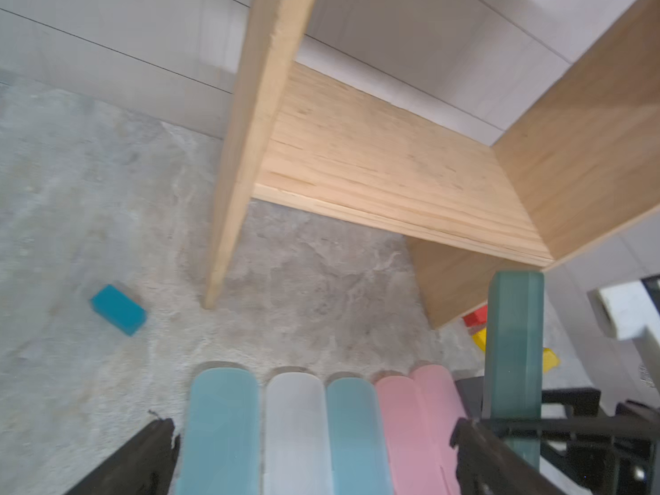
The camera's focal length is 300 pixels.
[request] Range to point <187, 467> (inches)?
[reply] It's roughly 11 inches from the lens.
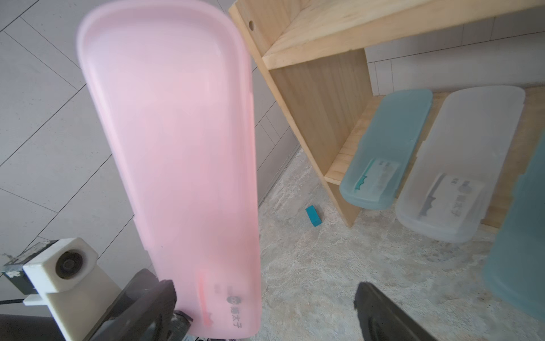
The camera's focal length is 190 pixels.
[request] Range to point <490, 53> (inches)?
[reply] It's roughly 13 inches from the lens.
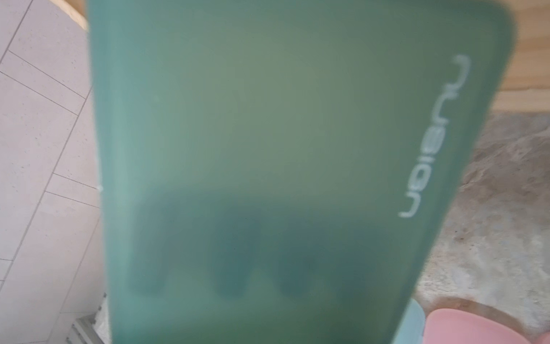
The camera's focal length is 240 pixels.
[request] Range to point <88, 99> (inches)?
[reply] It's roughly 19 inches from the lens.
